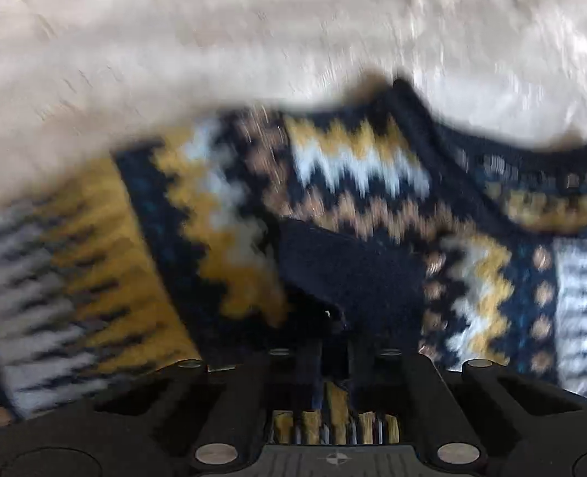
Prompt: From this vantage point, how far off is the surface at [65, 28]?
Response: 0.222 m

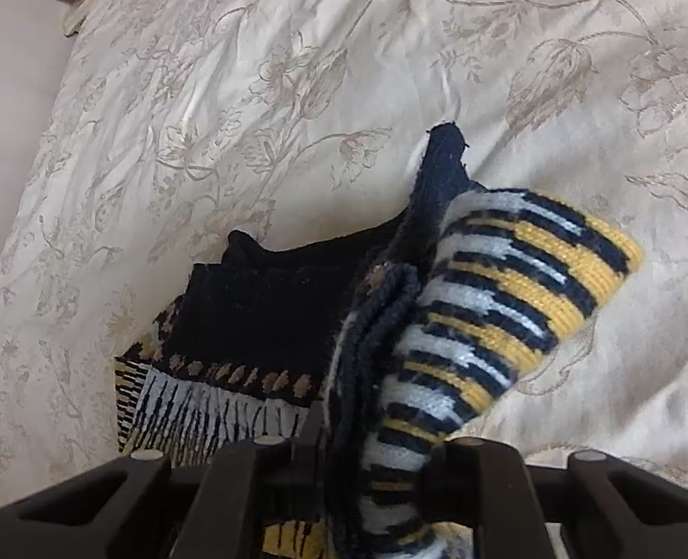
Prompt: From this vantage point, how far off is the surface at [554, 2]?
Response: 0.272 m

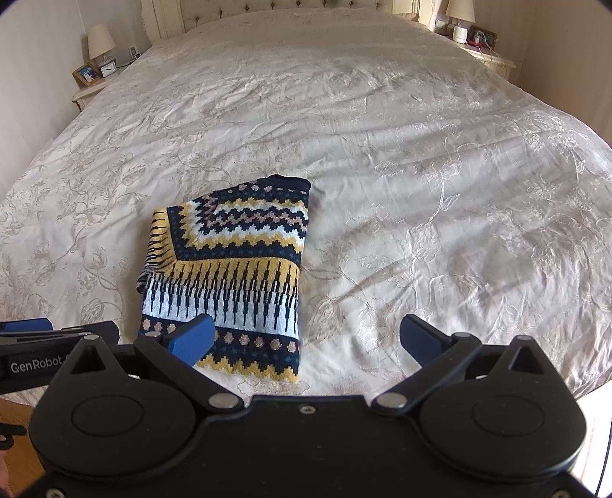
Prompt: From this vantage point, how far off is the surface at [394, 142]?
Response: 0.495 m

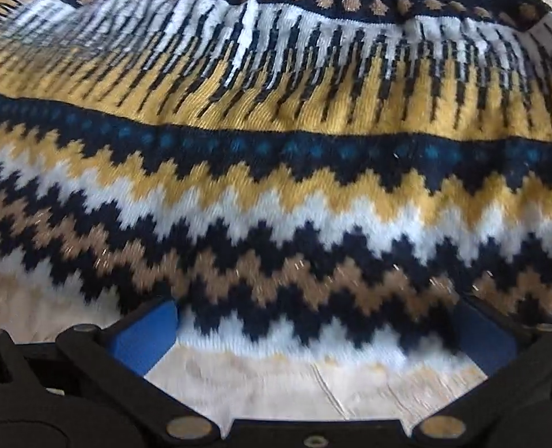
Prompt: From this vantage point, how far off is the surface at [298, 29]?
Response: 0.214 m

